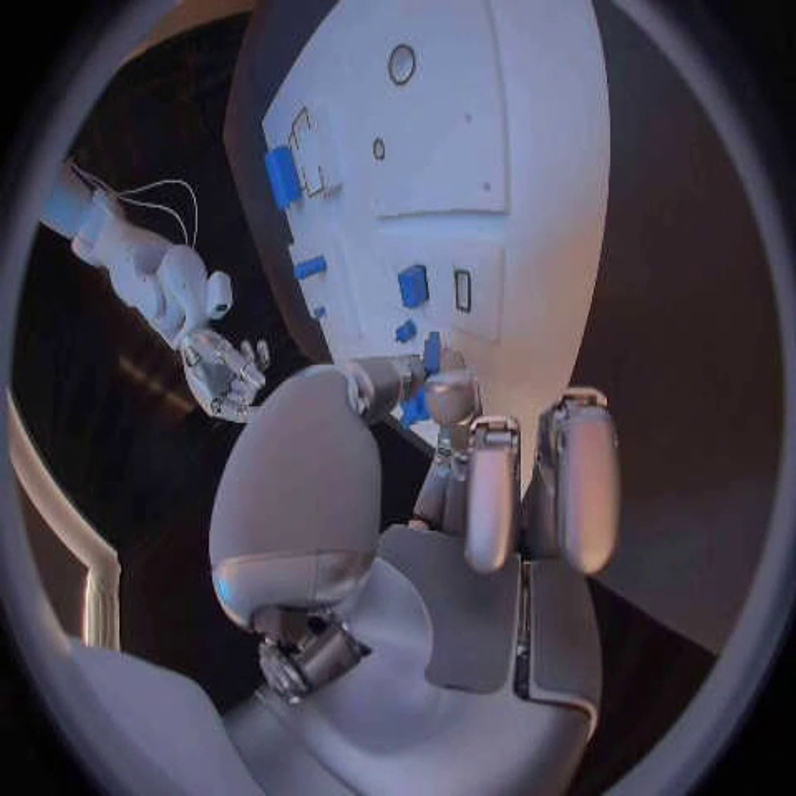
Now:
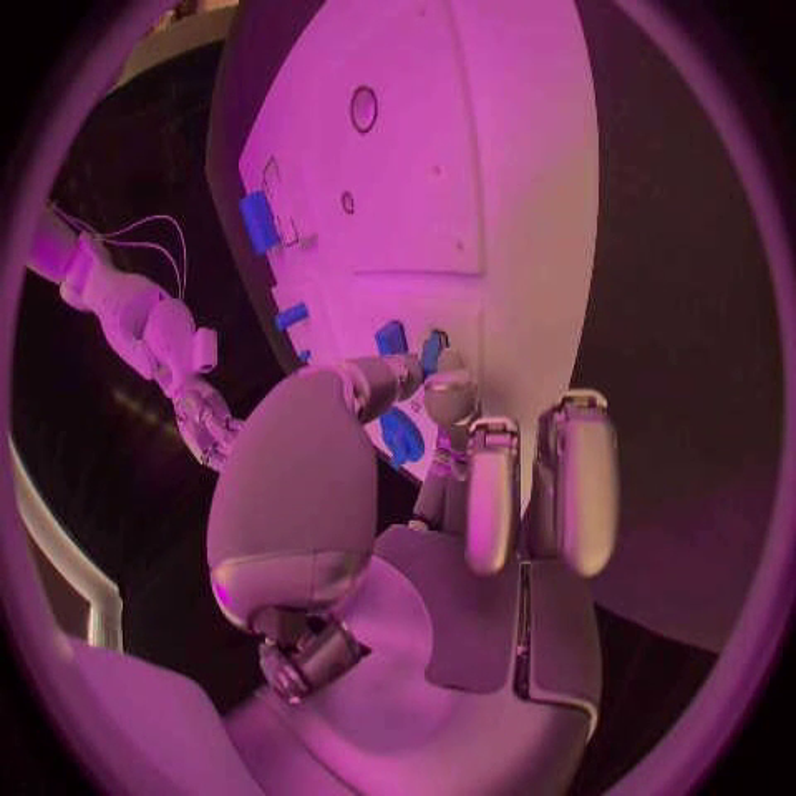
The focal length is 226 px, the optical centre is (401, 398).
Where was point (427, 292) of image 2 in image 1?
[452, 234]
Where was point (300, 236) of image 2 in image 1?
[326, 184]
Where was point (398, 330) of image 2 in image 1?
[421, 274]
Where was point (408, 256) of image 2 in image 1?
[436, 197]
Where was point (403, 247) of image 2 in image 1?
[432, 190]
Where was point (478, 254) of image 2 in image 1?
[504, 195]
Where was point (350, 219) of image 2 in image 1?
[380, 165]
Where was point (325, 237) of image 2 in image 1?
[352, 186]
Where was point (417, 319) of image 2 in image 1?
[440, 262]
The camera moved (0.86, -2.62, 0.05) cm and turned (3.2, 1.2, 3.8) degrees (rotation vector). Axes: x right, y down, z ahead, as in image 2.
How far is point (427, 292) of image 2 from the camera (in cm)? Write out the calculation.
Same point in image 1: (452, 234)
Lens distortion: too large to triangulate
Estimated depth ≈ 13.2 cm
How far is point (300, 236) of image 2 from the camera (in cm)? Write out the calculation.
Same point in image 1: (326, 184)
Lens distortion: too large to triangulate
Estimated depth ≈ 16.6 cm
